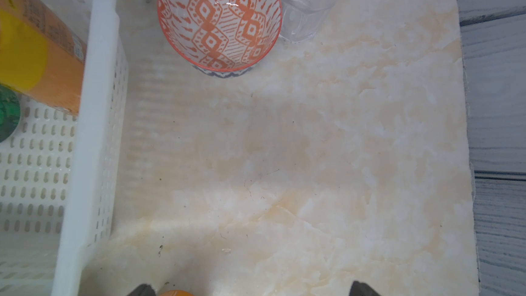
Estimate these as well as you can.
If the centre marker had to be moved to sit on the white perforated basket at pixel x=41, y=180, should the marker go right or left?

left

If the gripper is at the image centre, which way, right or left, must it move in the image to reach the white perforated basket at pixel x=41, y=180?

left

